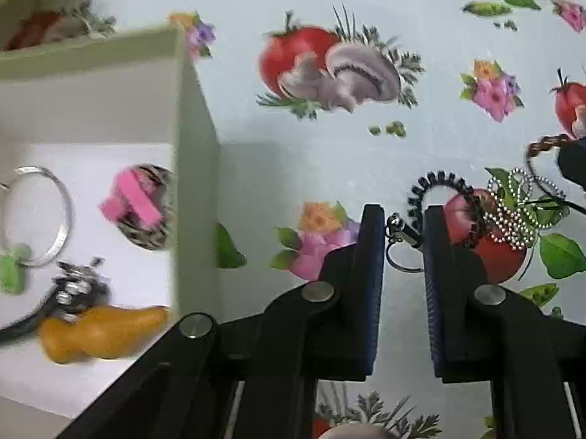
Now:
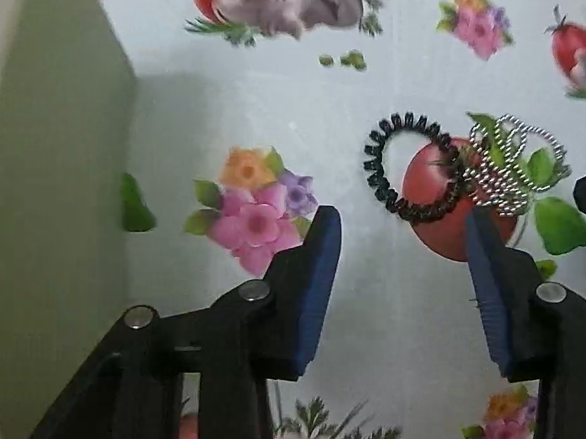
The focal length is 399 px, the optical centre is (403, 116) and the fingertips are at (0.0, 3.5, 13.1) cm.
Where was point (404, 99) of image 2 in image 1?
[436, 160]
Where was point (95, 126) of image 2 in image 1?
[205, 190]
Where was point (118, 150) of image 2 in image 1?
[211, 204]
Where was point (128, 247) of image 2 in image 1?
[223, 280]
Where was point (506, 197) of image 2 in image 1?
[517, 235]
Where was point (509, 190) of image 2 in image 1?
[519, 228]
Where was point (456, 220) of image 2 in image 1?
[478, 253]
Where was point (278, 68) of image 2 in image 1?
[336, 137]
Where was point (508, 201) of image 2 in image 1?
[518, 238]
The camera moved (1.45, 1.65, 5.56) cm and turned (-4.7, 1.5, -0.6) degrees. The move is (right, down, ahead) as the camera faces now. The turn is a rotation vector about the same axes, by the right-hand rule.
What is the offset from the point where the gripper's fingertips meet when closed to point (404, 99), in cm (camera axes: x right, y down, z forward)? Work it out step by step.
In image 1: (436, 160)
Lens distortion: small
Corrected for the turn = (436, 160) rotated by (4.7, -1.5, 0.6) degrees = (425, 127)
Shift in y = 127 − 99 = 28 px
Pixels from centre = 127 − 116 = 11 px
Depth = (focal length × move down − pixels from centre × move ahead) ÷ shift = (399 × 1.65 − 11 × 5.56) ÷ 28 = (658.35 − 61.16) ÷ 28 = 597.19 ÷ 28 = 21.3 cm
Right of the camera = (x − centre x) × depth ÷ focal length = (404 − 403) × 21.3 ÷ 399 = 0.1 cm
Down from the camera = (y − centre y) × depth ÷ focal length = (99 − 116) × 21.3 ÷ 399 = -0.9 cm
Offset = (right, down, depth) − fingertips = (0.1, -0.9, 21.3) − (0.0, 3.5, 13.1) = (0.1, -4.4, 8.2) cm
If I closed now, would that point be between the fingertips? no
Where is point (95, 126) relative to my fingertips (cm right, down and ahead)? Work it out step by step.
In image 1: (205, 190)
Lens distortion: too large to triangulate
Estimated depth ≈ 11.3 cm
Right of the camera ≈ -11.2 cm
Down from the camera ≈ 0.4 cm
Offset = (right, down, depth) − fingertips = (-11.2, 0.4, 11.3) − (0.0, 3.5, 13.1) = (-11.2, -3.1, -1.8) cm
If I closed now, would that point be between the fingertips? no
